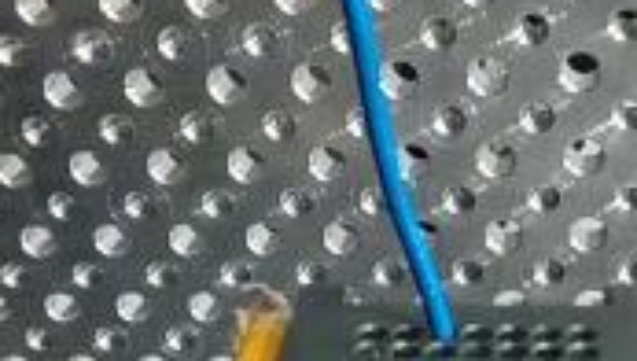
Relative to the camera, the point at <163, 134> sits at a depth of 28.0 cm.
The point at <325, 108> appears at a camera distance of 26.5 cm.
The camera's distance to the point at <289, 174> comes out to 27.6 cm.
